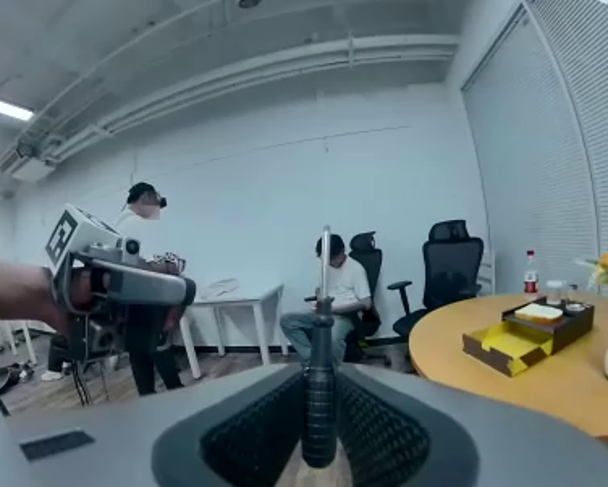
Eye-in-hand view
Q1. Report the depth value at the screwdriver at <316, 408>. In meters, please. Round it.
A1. Approx. 0.10 m.

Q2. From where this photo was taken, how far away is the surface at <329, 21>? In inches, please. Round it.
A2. Approx. 79 in.

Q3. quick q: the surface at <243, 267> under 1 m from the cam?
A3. No.

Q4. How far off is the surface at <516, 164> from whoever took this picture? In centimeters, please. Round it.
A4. Approx. 130 cm.

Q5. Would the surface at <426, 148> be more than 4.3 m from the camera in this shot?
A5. No.

